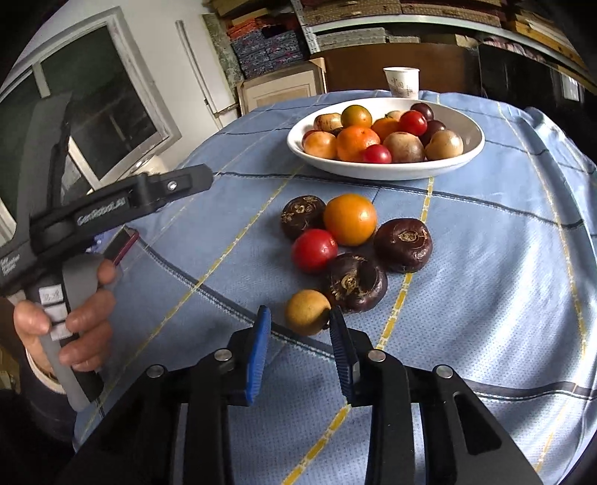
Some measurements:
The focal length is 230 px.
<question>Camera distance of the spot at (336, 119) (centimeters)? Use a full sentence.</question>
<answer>The spot at (336, 119) has a depth from the camera of 27.3 cm.</answer>
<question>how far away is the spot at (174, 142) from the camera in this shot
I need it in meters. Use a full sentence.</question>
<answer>The spot at (174, 142) has a depth from the camera of 1.151 m.</answer>
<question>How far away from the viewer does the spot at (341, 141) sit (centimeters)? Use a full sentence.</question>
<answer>The spot at (341, 141) sits 21.1 cm from the camera.</answer>
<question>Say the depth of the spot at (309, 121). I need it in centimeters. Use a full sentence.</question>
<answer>The distance between the lens and the spot at (309, 121) is 31.3 cm.</answer>
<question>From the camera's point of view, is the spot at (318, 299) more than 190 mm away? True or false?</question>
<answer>false</answer>
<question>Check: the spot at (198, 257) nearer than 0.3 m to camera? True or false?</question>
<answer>true</answer>
